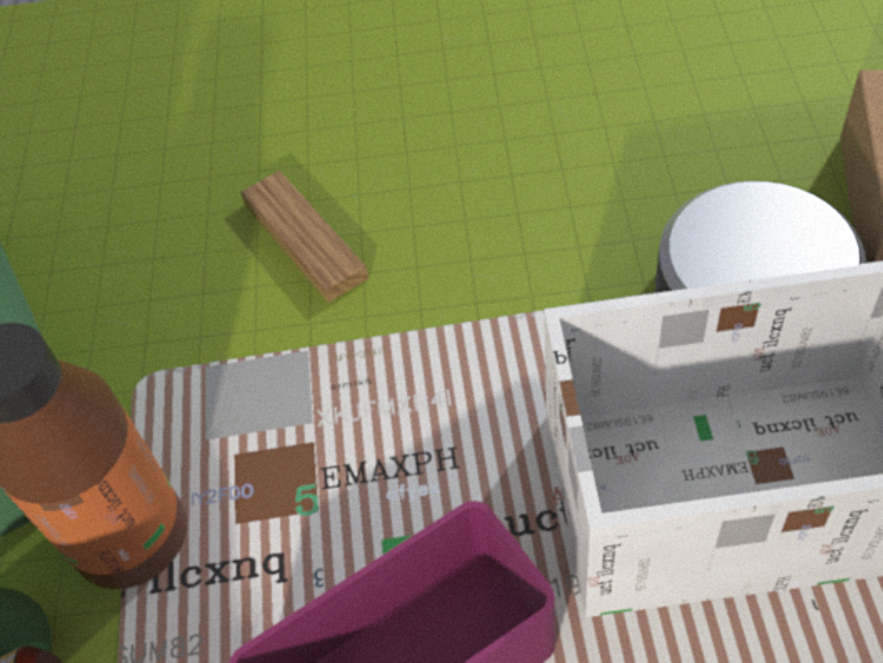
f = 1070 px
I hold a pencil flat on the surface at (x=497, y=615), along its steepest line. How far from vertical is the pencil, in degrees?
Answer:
Roughly 90°.
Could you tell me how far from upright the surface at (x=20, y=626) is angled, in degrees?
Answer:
Roughly 40°.
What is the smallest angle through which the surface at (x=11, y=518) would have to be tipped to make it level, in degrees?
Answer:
Roughly 90°.
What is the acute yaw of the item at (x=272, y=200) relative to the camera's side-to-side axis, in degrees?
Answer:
Roughly 55°.
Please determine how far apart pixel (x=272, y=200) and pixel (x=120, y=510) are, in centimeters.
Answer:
Roughly 19.4 centimetres.
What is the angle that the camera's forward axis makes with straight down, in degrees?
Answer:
Roughly 36°.
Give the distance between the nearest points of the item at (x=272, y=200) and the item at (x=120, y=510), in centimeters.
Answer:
Roughly 11.2 centimetres.
